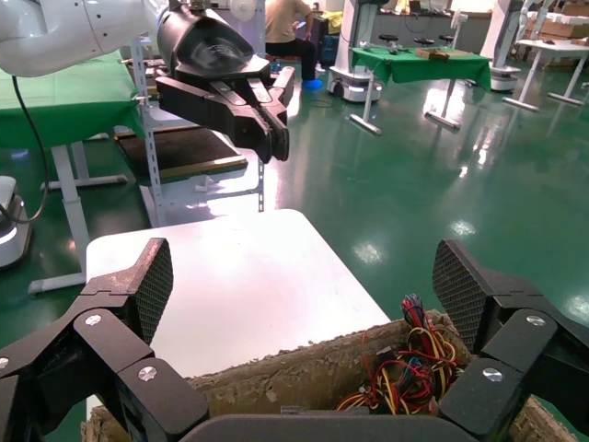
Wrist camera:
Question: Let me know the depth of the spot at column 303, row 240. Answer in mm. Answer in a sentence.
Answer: From the viewpoint of this photo, the spot at column 303, row 240 is 1057 mm away.

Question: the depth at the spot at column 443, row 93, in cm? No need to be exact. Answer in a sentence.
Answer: From the viewpoint of this photo, the spot at column 443, row 93 is 492 cm away.

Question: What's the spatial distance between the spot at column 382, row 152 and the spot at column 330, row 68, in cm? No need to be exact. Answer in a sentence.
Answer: The vector from the spot at column 382, row 152 to the spot at column 330, row 68 has a length of 164 cm.

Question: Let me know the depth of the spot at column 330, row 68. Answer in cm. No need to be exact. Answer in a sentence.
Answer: The spot at column 330, row 68 appears at a camera distance of 448 cm.

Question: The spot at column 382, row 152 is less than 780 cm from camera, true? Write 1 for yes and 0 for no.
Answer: 1

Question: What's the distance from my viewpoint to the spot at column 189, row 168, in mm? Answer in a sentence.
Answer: The spot at column 189, row 168 has a depth from the camera of 1844 mm.

